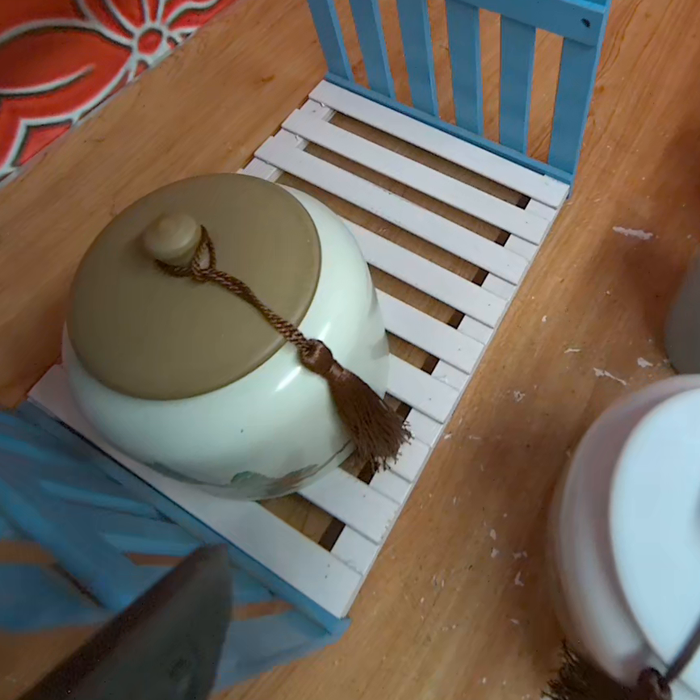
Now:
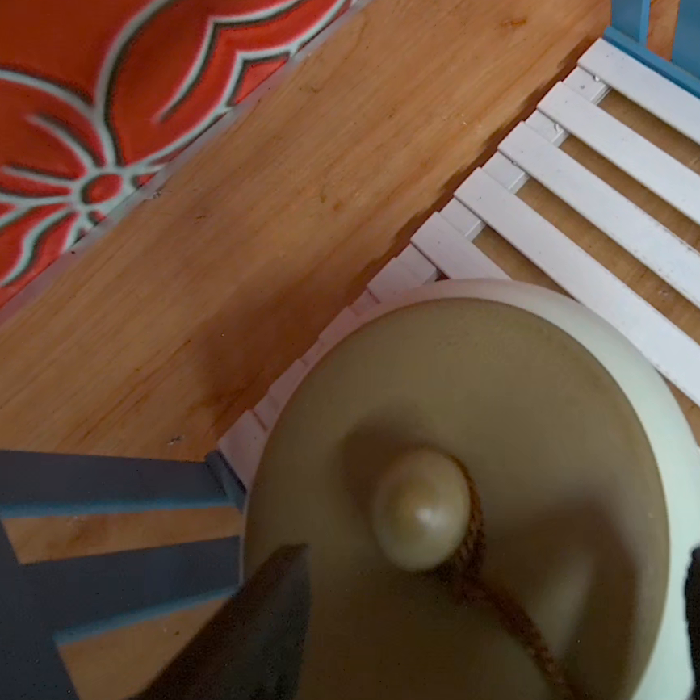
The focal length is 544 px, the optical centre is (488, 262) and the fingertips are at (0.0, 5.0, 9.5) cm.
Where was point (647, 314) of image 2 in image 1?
[373, 237]
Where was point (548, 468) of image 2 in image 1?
[253, 226]
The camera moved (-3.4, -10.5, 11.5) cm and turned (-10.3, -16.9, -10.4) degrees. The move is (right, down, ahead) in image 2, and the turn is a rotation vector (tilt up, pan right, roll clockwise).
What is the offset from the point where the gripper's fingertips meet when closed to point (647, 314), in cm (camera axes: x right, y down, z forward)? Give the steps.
Same point in image 1: (373, 237)
Lens distortion: small
Corrected for the turn = (373, 237) rotated by (10.3, 16.9, 10.4) degrees = (549, 132)
Parallax in y = 132 - 314 = -182 px
Pixels from centre = 132 - 262 = -130 px
Depth = (focal length * move down - pixels from centre * move ahead) / parallax = (544 * (-10.5) - (-130) * 11.5) / (-182) = (-5712 - (-1495)) / (-182) = -4217 / (-182) = 23.2 cm
Right of the camera = (x - centre x) * depth / focal length = (647 - 488) * 23.2 / 544 = 6.8 cm
Down from the camera = (y - centre y) * depth / focal length = (314 - 262) * 23.2 / 544 = 2.2 cm
Offset = (right, down, depth) - fingertips = (6.8, 2.2, 23.2) - (0.0, 5.0, 9.5) = (6.8, -2.8, 13.7) cm
Between the fingers? no
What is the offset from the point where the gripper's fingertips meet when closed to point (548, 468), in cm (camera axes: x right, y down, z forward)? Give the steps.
Same point in image 1: (253, 226)
Lens distortion: small
Corrected for the turn = (253, 226) rotated by (10.3, 16.9, 10.4) degrees = (440, 106)
Parallax in y = 106 - 468 = -362 px
Pixels from centre = 106 - 262 = -156 px
Depth = (focal length * move down - pixels from centre * move ahead) / parallax = (544 * (-10.5) - (-156) * 11.5) / (-362) = (-5712 - (-1794)) / (-362) = -3918 / (-362) = 10.8 cm
Right of the camera ~ 1.2 cm
Down from the camera ~ 3.8 cm
Offset = (right, down, depth) - fingertips = (1.2, 3.8, 10.8) - (0.0, 5.0, 9.5) = (1.2, -1.2, 1.3) cm
Between the fingers? no
